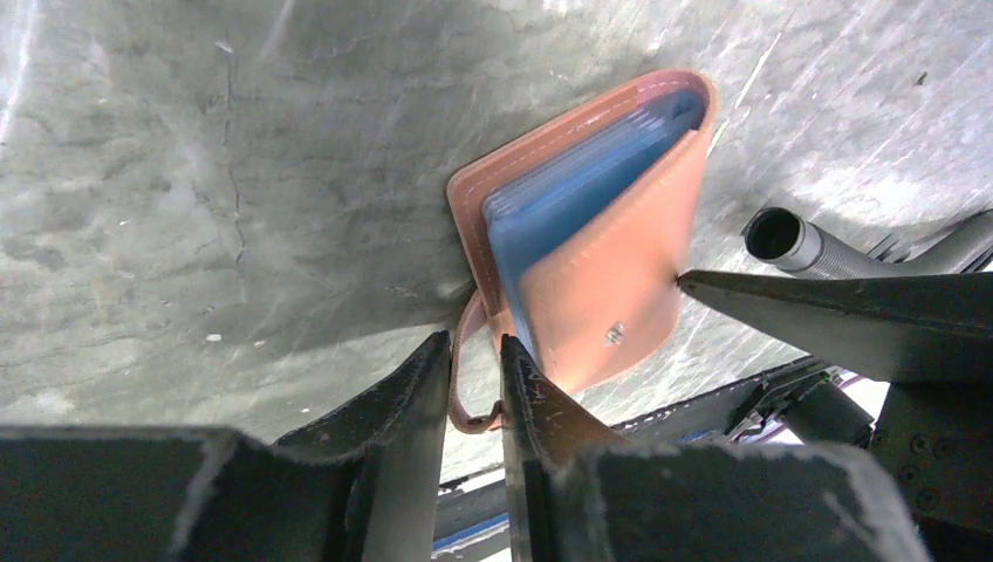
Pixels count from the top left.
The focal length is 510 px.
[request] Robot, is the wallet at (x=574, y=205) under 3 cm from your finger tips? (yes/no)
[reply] no
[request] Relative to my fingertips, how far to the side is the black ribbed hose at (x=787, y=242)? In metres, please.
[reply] right by 0.133 m
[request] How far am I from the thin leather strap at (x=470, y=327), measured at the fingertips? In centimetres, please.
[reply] roughly 1.6 cm
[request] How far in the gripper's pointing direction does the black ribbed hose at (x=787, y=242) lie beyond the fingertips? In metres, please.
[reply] roughly 0.073 m
